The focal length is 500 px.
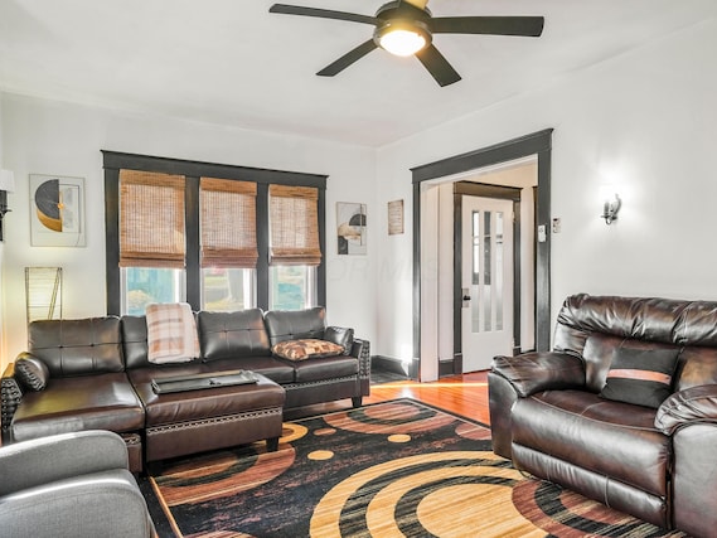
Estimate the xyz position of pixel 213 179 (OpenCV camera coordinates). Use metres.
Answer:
(-1.53, -0.94, 5.28)

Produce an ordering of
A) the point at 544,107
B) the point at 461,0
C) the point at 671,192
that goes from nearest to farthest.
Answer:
the point at 461,0
the point at 671,192
the point at 544,107

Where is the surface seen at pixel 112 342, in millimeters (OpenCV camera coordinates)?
(-2008, 597, 4098)

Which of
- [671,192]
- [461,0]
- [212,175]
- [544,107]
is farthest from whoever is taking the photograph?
[212,175]

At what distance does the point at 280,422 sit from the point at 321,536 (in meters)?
1.16

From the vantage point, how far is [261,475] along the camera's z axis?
3.10m

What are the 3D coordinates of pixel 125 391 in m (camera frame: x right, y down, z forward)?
(-1.56, 0.82, 3.35)

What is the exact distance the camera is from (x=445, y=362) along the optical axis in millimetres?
5965

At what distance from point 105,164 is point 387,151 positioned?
10.4 feet

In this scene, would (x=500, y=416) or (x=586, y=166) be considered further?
(x=586, y=166)

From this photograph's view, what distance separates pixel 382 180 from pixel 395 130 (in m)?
0.87

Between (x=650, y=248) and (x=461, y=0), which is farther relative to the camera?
(x=650, y=248)

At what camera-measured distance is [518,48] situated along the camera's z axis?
349 centimetres

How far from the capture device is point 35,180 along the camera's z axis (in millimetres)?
4413

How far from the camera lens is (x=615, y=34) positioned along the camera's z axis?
10.9ft

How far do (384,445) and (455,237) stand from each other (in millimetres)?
3077

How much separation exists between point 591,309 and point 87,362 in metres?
3.78

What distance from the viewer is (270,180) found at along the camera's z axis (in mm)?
5617

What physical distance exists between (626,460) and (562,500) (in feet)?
1.66

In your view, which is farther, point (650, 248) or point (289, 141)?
point (289, 141)

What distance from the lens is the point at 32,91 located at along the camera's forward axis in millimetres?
4307

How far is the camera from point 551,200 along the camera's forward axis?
4201 mm

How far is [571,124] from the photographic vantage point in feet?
13.3
